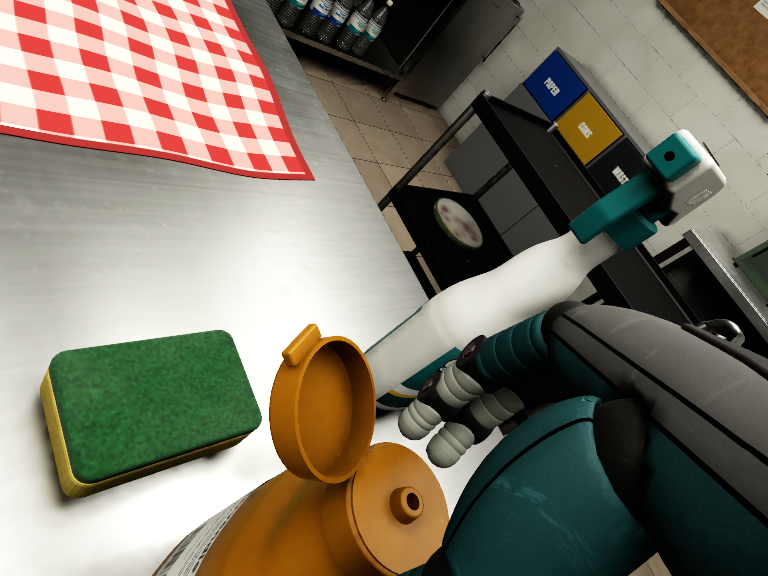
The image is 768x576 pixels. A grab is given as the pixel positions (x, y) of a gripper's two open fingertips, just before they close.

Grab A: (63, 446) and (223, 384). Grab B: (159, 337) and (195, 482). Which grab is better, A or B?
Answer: B

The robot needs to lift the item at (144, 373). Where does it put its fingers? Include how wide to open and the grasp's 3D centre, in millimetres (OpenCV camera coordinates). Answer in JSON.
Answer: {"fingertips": [[191, 331], [231, 470]], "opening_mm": 90, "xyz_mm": [-105, 66, 292]}

